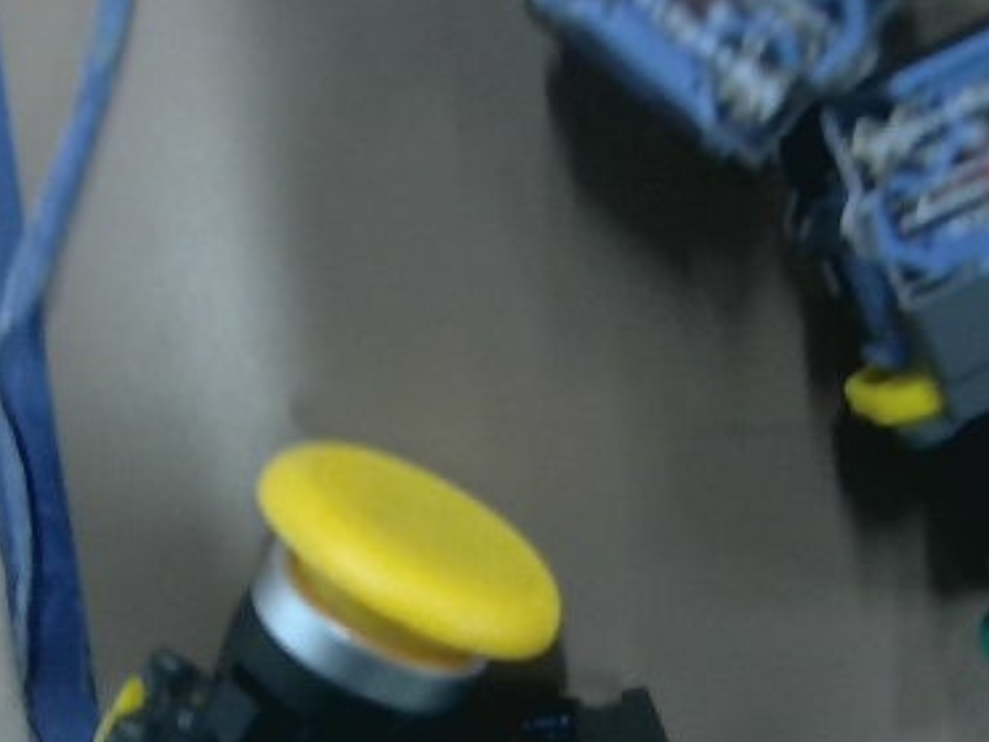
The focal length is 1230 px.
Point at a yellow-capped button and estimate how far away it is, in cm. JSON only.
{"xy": [397, 549], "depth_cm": 13.7}
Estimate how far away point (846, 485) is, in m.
0.168
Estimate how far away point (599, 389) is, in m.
0.164
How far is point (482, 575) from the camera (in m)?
0.143
